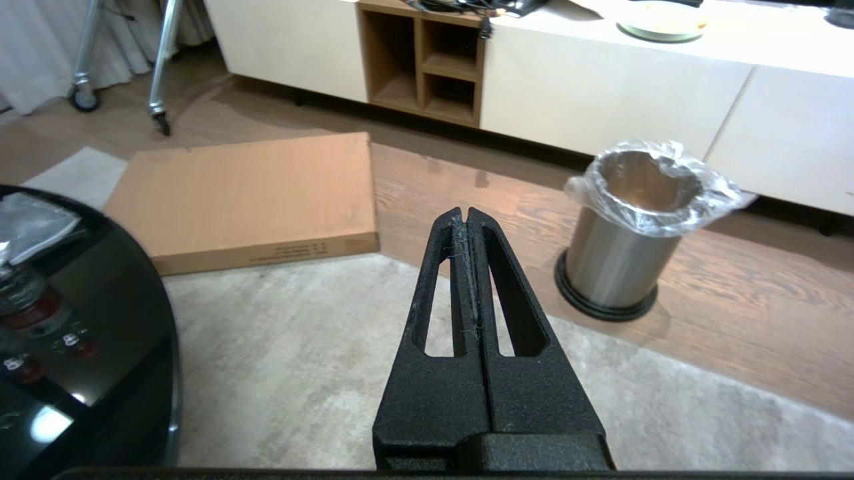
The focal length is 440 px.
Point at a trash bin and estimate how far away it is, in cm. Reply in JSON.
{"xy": [650, 194], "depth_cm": 89.2}
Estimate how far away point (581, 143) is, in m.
1.179
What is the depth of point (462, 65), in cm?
122.1
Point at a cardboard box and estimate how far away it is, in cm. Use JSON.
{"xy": [265, 202], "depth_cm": 115.4}
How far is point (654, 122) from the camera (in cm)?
105.0
